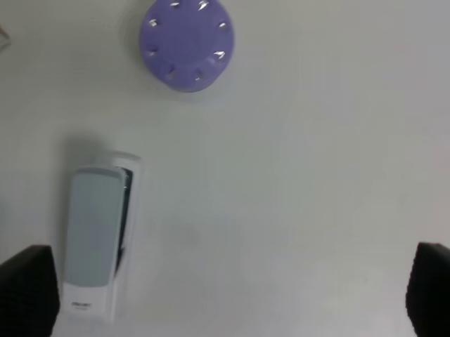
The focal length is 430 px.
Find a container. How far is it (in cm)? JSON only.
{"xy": [185, 43], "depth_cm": 34.0}
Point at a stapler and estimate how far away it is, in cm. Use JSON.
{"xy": [95, 241], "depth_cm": 32.2}
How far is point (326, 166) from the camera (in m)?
0.41
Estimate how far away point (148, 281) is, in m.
0.39
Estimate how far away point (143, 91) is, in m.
0.39
